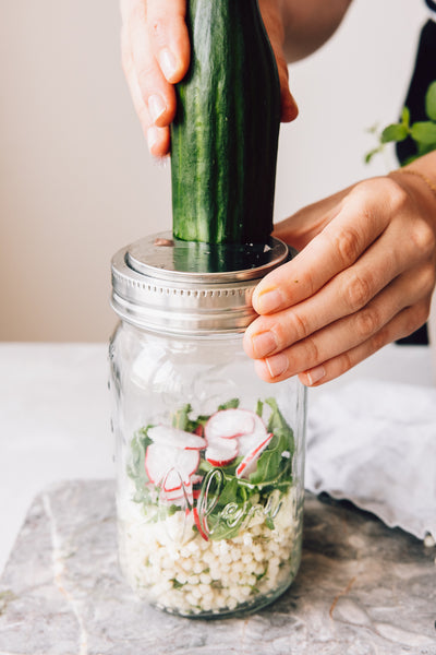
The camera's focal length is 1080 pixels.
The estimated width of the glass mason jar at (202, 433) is 93 mm.
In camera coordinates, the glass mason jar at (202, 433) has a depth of 535 mm.
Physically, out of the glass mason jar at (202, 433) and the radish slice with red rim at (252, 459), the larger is the glass mason jar.
